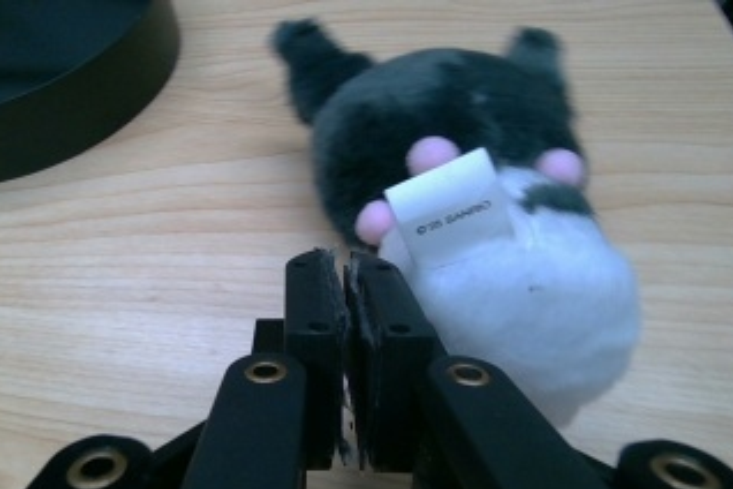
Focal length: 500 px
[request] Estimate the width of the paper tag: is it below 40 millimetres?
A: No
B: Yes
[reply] B
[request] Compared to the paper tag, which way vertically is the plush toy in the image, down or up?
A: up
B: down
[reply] B
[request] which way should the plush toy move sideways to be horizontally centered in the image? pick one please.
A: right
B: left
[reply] B
